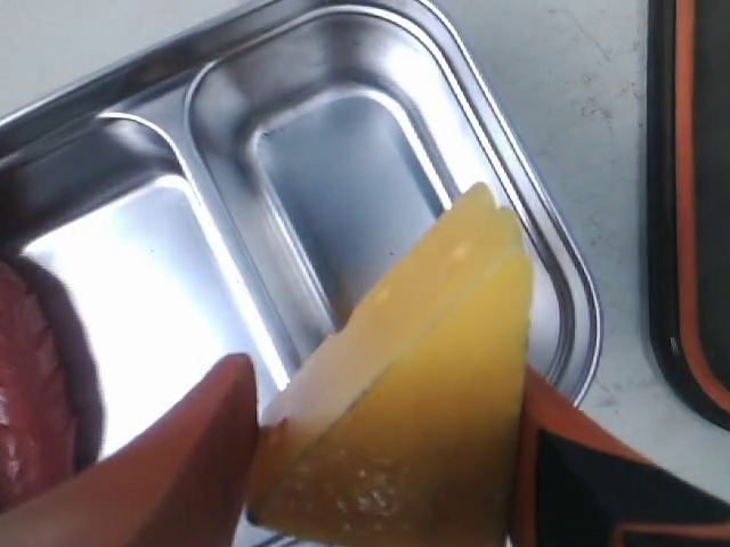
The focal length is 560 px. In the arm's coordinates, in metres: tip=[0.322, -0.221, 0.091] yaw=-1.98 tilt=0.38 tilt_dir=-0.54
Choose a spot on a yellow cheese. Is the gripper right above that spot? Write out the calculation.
Yellow cheese: pixel (415, 399)
Spot straight below the gripper: (371, 397)
Error right in the picture ≈ 0.006 m
Error up in the picture ≈ 0.007 m
Picture right, in the arm's axes = (cos(yaw), sin(yaw)) = (cos(-1.98), sin(-1.98)) = (-0.398, -0.917)
Picture up, in the arm's axes = (-sin(yaw), cos(yaw)) = (0.917, -0.398)
Move = error right × picture right + error up × picture up = 0.006 × (-0.398, -0.917) + 0.007 × (0.917, -0.398) = (0.004, -0.008) m
New position = tip + move = (0.322, -0.221) + (0.004, -0.008) = (0.326, -0.229) m
Length of the move = √(0.004² + (-0.008)²) = 0.009 m
Lined up (within 0.02 m)? 0.009 < 0.02, so yes
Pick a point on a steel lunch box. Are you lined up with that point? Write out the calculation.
Steel lunch box: pixel (566, 300)
Spot straight below the gripper: (371, 397)
Error right in the picture ≈ 0.060 m
Error up in the picture ≈ 0.018 m
Picture right, in the arm's axes = (cos(yaw), sin(yaw)) = (cos(-1.98), sin(-1.98)) = (-0.398, -0.917)
Picture up, in the arm's axes = (-sin(yaw), cos(yaw)) = (0.917, -0.398)
Move = error right × picture right + error up × picture up = 0.060 × (-0.398, -0.917) + 0.018 × (0.917, -0.398) = (-0.007, -0.062) m
New position = tip + move = (0.322, -0.221) + (-0.007, -0.062) = (0.315, -0.283) m
Length of the move = √((-0.007)² + (-0.062)²) = 0.062 m
Lined up (within 0.02 m)? 0.062 ≥ 0.02, so no
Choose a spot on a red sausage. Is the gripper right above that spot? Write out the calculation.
Red sausage: pixel (26, 388)
Spot straight below the gripper: (371, 397)
Error right in the picture ≈ -0.113 m
Error up in the picture ≈ -0.014 m
Picture right, in the arm's axes = (cos(yaw), sin(yaw)) = (cos(-1.98), sin(-1.98)) = (-0.398, -0.917)
Picture up, in the arm's axes = (-sin(yaw), cos(yaw)) = (0.917, -0.398)
Move = error right × picture right + error up × picture up = -0.113 × (-0.398, -0.917) + (-0.014) × (0.917, -0.398) = (0.032, 0.109) m
New position = tip + move = (0.322, -0.221) + (0.032, 0.109) = (0.354, -0.112) m
Length of the move = √(0.032² + 0.109²) = 0.114 m
Lined up (within 0.02 m)? 0.114 ≥ 0.02, so no
